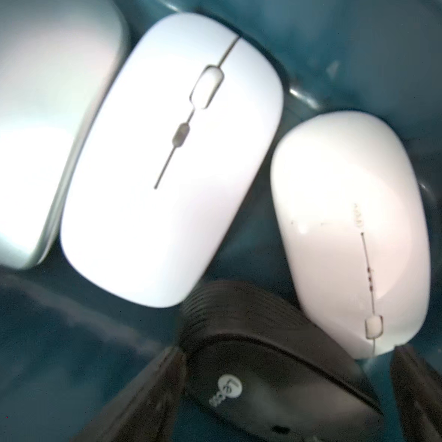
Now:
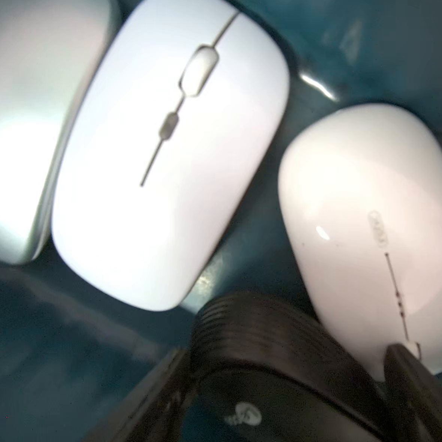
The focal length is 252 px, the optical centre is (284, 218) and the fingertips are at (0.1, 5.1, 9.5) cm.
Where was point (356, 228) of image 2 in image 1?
[338, 212]
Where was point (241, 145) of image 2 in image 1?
[243, 151]
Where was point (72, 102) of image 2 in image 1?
[86, 116]
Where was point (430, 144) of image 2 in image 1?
[395, 147]
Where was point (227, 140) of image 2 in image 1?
[231, 146]
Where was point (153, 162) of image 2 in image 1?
[166, 167]
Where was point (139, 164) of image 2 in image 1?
[152, 168]
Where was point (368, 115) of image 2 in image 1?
[349, 124]
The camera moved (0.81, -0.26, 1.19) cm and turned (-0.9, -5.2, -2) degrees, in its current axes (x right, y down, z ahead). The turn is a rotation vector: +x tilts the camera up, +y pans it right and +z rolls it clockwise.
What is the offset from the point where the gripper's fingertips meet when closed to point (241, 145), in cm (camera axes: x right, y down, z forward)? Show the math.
Same point in image 1: (243, 151)
Lens distortion: small
Without the rotation = (243, 151) rotated by (0.9, 5.2, 2) degrees = (268, 146)
Disparity in x = 268 - 241 = 27 px
Pixels from centre = 268 - 284 = -16 px
Depth = (focal length * move right - pixels from centre * move ahead) / disparity = (252 * 0.81 - (-16) * 1.19) / 27 = (204.12 - (-19.04)) / 27 = 223.16 / 27 = 8.3 cm
Right of the camera: about -1.4 cm
Down from the camera: about -2.2 cm
From the fingertips = (right, down, depth) - fingertips = (-1.4, -2.2, 8.3) - (0.1, 5.1, 9.5) = (-1.5, -7.3, -1.2) cm
Between the fingers? no
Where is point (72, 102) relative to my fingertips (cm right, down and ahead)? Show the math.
Same point in image 1: (86, 116)
Lens distortion: small
Without the rotation = (86, 116) rotated by (0.9, 5.2, 2) degrees = (123, 112)
Disparity in x = 123 - 72 = 51 px
Pixels from centre = 123 - 284 = -161 px
Depth = (focal length * move right - pixels from centre * move ahead) / disparity = (252 * 0.81 - (-161) * 1.19) / 51 = (204.12 - (-191.59)) / 51 = 395.71 / 51 = 7.8 cm
Right of the camera: about -6.6 cm
Down from the camera: about -3.3 cm
From the fingertips = (right, down, depth) - fingertips = (-6.6, -3.3, 7.8) - (0.1, 5.1, 9.5) = (-6.7, -8.4, -1.7) cm
Between the fingers? no
